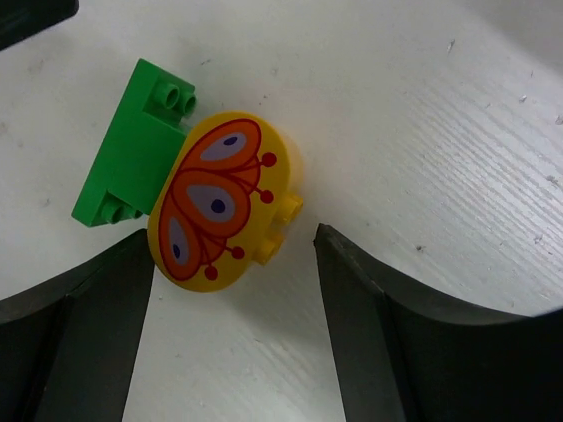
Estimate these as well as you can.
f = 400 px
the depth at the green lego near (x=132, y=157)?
approximately 5.4 inches
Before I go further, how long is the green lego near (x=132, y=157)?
approximately 2.3 inches
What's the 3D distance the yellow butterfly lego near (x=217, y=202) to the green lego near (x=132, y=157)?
approximately 1.4 inches
